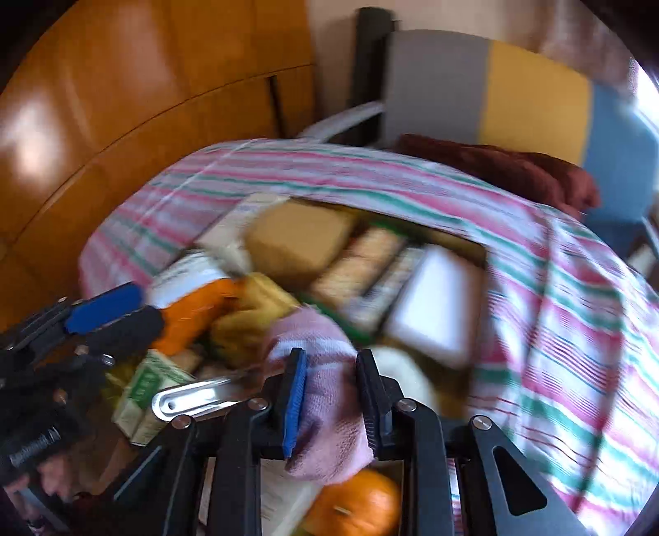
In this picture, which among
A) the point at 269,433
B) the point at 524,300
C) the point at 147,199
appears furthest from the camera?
the point at 147,199

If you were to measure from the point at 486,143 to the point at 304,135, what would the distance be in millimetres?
602

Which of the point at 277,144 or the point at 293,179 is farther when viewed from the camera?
the point at 277,144

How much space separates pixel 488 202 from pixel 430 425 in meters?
0.352

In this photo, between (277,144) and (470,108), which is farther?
(470,108)

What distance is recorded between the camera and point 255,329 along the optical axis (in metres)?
0.167

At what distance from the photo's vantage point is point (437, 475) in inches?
1.76

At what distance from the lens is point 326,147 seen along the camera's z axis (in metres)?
0.455

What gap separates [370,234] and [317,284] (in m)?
0.067

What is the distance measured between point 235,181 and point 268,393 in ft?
1.402

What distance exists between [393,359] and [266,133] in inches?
45.12

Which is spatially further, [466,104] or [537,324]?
[466,104]

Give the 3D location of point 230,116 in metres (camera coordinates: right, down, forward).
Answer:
(-0.380, -0.670, 0.767)

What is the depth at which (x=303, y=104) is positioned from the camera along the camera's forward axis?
39.80 inches

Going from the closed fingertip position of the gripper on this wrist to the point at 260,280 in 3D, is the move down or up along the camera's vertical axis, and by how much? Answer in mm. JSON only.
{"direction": "up", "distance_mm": 42}

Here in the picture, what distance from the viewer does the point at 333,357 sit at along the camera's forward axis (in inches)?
4.41

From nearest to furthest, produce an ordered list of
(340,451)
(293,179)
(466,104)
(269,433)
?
1. (269,433)
2. (340,451)
3. (293,179)
4. (466,104)

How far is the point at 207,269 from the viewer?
0.193m

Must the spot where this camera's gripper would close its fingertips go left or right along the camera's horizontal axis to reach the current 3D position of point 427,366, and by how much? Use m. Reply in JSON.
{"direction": "right", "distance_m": 0.064}

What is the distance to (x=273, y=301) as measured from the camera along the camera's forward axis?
173 millimetres

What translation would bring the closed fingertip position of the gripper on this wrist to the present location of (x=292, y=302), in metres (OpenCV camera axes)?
(-0.026, -0.027, 0.047)

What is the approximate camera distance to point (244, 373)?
14.1 cm

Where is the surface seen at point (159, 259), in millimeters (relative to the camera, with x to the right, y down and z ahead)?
(-239, -42, 300)

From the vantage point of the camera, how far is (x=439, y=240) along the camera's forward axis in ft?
0.690

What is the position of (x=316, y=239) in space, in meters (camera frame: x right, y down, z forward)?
(-0.009, -0.040, 0.202)

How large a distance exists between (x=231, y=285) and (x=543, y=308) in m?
0.301

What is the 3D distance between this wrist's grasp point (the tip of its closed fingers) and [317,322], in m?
0.021
